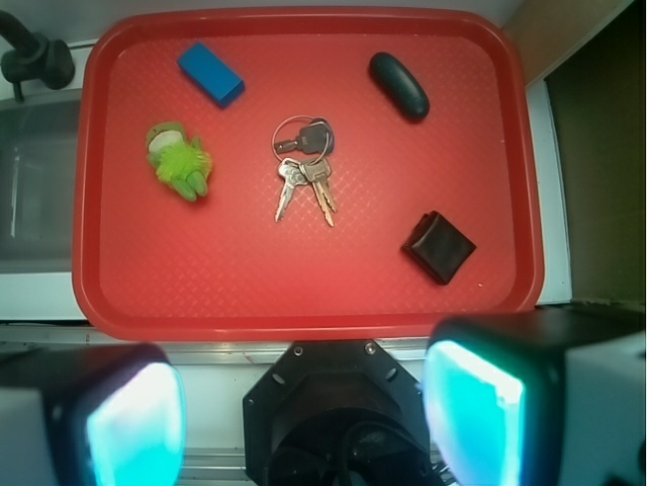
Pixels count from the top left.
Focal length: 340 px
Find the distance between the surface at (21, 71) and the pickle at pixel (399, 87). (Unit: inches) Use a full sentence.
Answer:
The direct distance between the surface at (21, 71) and the pickle at pixel (399, 87) works out to 14.3 in.
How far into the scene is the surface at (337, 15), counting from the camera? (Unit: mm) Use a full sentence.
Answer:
From the viewpoint of this photo, the surface at (337, 15) is 302 mm away.
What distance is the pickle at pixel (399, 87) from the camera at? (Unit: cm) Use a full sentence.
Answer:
From the lens, the pickle at pixel (399, 87) is about 29.8 cm away.
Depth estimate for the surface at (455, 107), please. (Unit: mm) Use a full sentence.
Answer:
The distance from the camera to the surface at (455, 107) is 311 mm.
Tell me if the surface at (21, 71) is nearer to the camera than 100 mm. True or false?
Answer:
False
